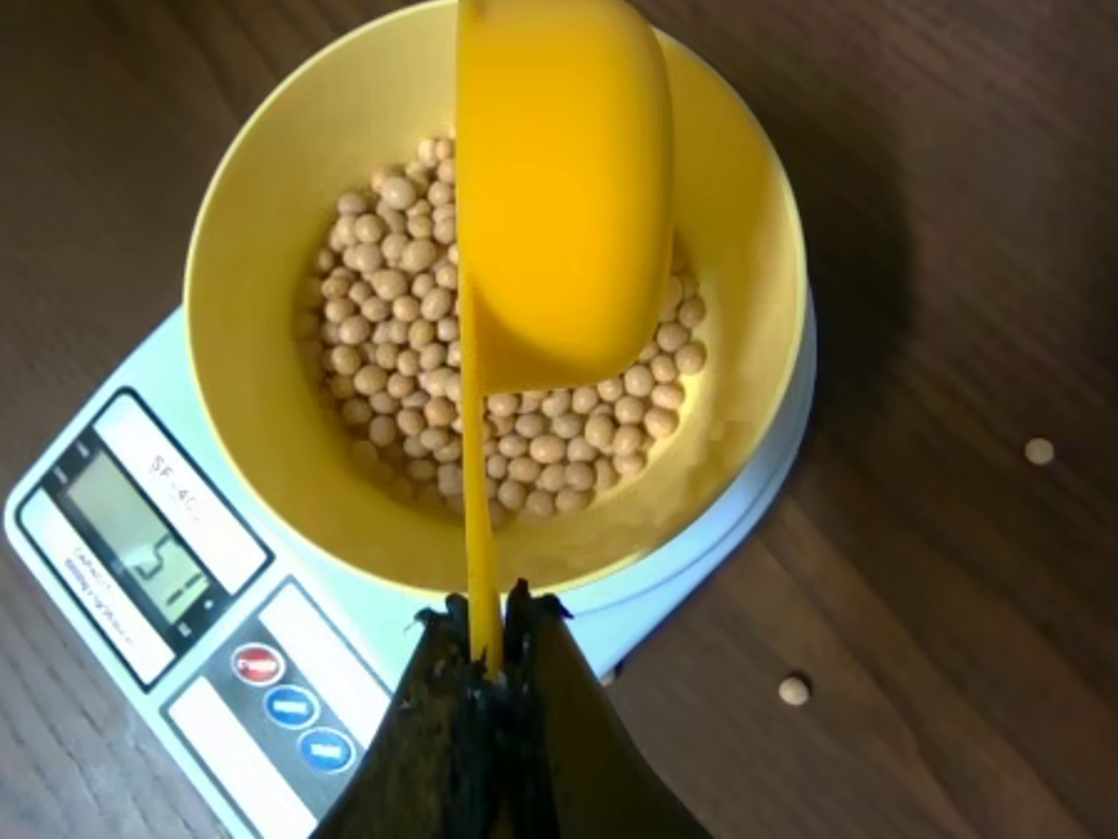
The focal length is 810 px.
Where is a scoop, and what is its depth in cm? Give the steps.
Position in the image: (563, 100)
Edges: (461, 242), (668, 242)
Apparent size = 668 − 461 = 207 px
Actual size ≈ 2.8 cm
Distance from the camera = focal length × actual size ÷ apparent size = 810 × 2.8 ÷ 207 = 11.0 cm
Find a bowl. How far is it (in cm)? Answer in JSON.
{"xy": [364, 100], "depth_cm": 17.4}
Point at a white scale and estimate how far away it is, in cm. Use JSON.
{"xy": [255, 643], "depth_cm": 21.3}
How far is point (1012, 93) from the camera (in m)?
0.223
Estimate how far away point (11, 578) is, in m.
0.248
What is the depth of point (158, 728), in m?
0.218
